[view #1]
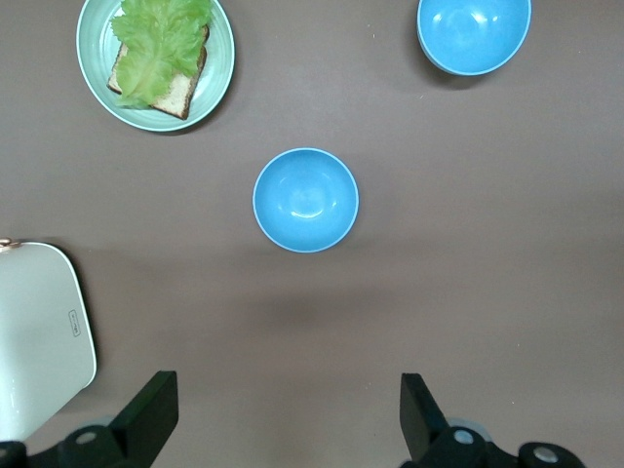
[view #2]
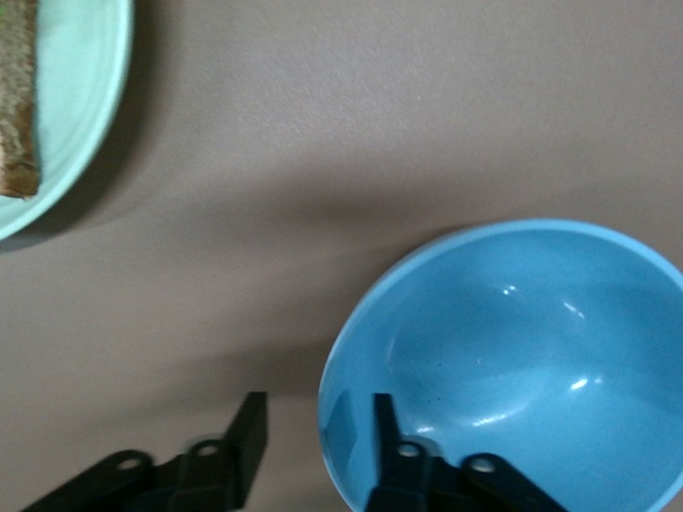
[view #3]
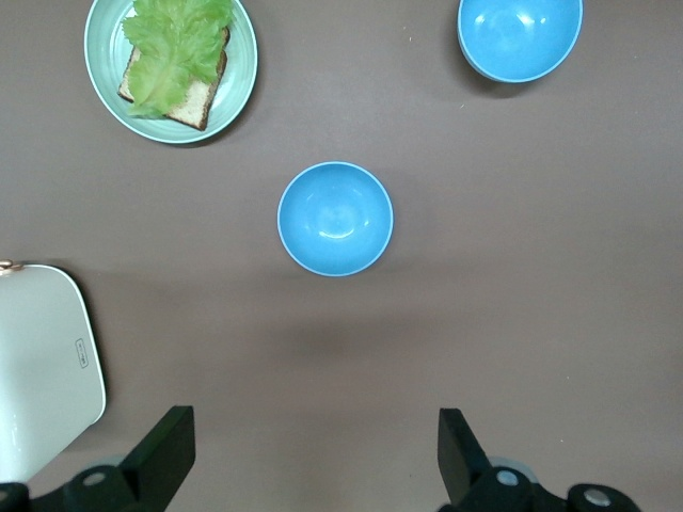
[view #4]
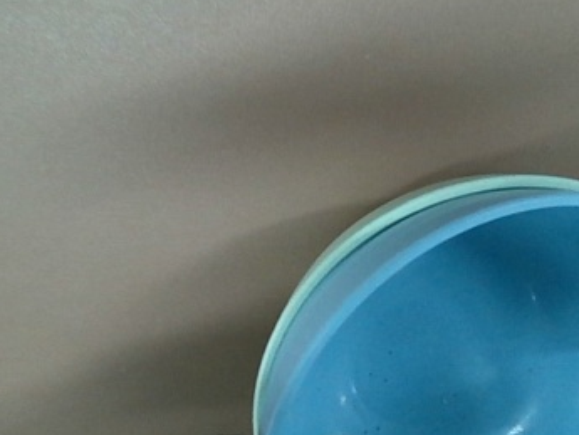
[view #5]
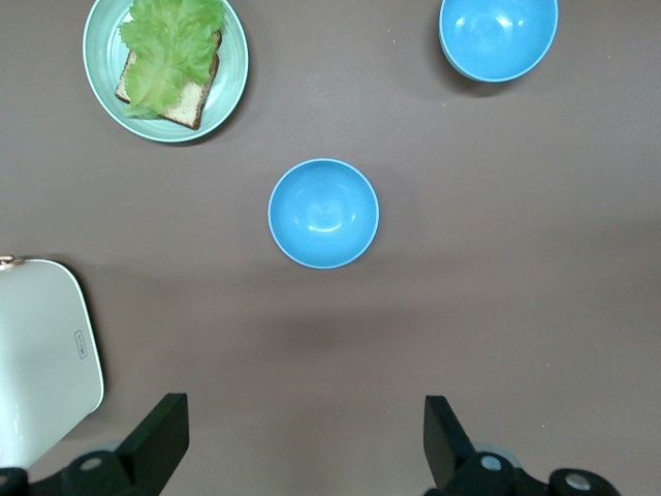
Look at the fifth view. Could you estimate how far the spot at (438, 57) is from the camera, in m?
The camera is 0.503 m from the spot at (438, 57).
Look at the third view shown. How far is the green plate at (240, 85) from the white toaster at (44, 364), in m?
About 0.388 m, straight-line.
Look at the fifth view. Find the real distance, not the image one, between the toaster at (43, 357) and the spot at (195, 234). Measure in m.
approx 0.223 m
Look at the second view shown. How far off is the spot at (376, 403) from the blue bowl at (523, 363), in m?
Roughly 0.070 m.
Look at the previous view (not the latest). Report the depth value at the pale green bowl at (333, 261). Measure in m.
Close to 0.179 m.
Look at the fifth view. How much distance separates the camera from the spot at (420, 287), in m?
The spot at (420, 287) sits about 0.556 m away.
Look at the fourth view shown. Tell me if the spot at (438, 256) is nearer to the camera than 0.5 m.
yep
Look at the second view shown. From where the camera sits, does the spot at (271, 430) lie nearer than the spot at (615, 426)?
nope
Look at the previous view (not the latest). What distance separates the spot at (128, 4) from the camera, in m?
The camera is 0.195 m from the spot at (128, 4).
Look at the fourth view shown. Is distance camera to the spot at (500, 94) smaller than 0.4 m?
yep
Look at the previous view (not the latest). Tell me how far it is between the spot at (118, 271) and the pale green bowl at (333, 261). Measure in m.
Around 0.078 m, point to point.
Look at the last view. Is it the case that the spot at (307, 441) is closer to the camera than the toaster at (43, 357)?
nope
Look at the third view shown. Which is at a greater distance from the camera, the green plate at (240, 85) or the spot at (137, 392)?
The farther one is the spot at (137, 392).
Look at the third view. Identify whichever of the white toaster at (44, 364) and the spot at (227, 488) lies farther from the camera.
Farther: the spot at (227, 488)
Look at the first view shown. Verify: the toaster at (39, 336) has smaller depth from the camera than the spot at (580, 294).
yep
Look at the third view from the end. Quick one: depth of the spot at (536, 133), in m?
0.512 m from the camera.
